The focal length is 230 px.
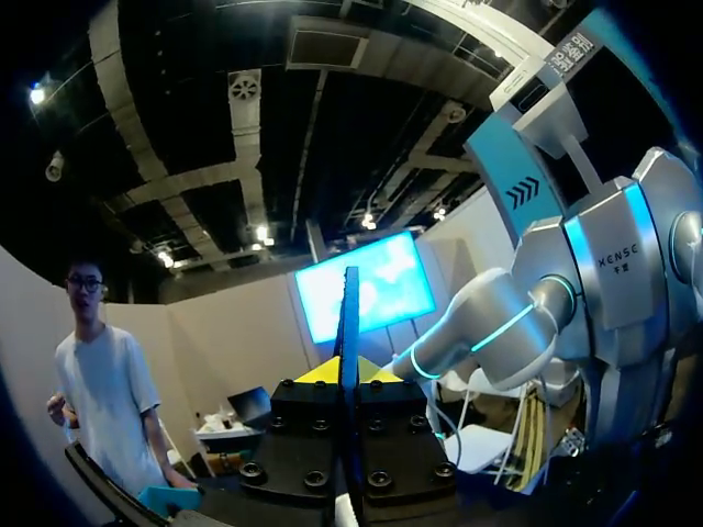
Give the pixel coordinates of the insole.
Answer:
(348, 318)

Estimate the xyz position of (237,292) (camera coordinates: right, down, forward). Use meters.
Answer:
(-1.135, 0.240, 2.160)

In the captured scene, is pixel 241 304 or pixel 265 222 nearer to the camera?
pixel 241 304

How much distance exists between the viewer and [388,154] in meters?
5.244

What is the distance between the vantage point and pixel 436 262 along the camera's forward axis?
2.520 meters

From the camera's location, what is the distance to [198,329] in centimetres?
201.4

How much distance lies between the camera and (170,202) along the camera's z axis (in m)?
4.346

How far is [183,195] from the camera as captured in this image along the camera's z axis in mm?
4387

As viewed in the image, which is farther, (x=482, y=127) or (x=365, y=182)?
(x=365, y=182)

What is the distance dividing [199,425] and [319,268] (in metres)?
2.236

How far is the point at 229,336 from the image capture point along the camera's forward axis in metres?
2.045

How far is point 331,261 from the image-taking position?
1.896 metres

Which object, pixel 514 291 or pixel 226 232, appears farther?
pixel 226 232

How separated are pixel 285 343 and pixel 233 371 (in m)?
0.647

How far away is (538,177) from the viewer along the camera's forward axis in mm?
1468

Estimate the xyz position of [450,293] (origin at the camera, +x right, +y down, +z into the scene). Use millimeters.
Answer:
(1140, 279, 2436)

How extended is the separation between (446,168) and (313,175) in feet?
12.123

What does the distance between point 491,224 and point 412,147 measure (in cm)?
365.8
